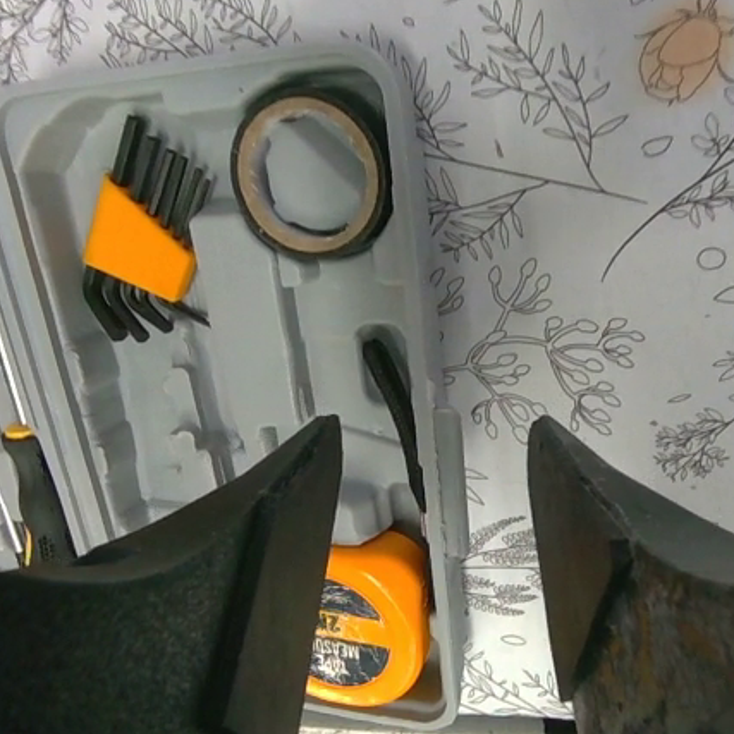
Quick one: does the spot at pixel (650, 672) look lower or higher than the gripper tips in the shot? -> In the shot, the spot at pixel (650, 672) appears lower than the gripper tips.
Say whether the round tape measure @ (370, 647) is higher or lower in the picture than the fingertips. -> In the picture, the round tape measure @ (370, 647) appears lower than the fingertips.
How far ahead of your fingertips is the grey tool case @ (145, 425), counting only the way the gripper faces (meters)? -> Something like 0.040 m.
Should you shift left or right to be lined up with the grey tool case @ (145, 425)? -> Should be left.
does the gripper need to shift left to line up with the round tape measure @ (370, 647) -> yes
